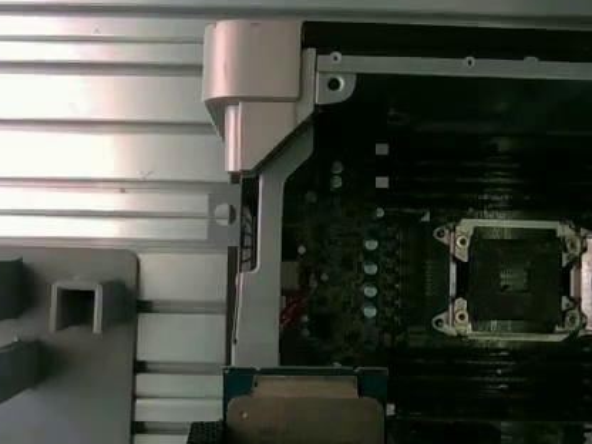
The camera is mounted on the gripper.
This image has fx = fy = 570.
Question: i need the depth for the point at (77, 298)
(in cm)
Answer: 34.2 centimeters

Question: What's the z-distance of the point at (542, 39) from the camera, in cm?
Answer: 21.3 centimeters

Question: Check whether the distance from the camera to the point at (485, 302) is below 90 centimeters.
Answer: yes

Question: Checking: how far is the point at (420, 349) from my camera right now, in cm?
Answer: 35.4 centimeters

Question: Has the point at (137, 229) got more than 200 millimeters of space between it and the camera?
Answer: yes

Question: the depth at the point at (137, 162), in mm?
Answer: 375 millimeters

